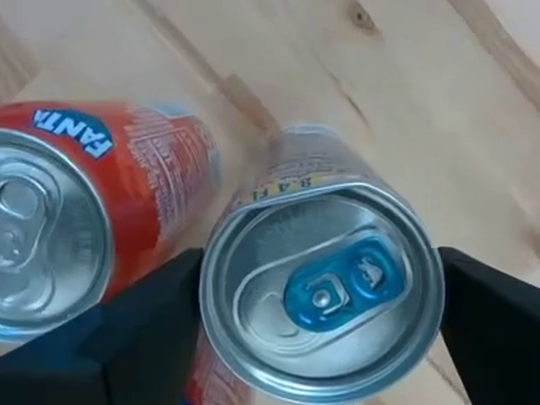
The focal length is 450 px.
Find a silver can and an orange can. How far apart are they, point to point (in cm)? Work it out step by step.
Silver can: pixel (323, 285), depth ~ 9.4 cm
Orange can: pixel (47, 200), depth ~ 10.4 cm
Gap in the image plane ~ 6.6 cm
Depth gap = 10.4 - 9.4 = 1.0 cm
Total distance = sqrt(gap in the image plane**2 + depth gap**2) = sqrt(6.6**2 + 1.0**2) = 6.7 cm
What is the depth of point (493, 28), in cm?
21.1
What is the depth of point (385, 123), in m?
0.222
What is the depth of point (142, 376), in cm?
7.1
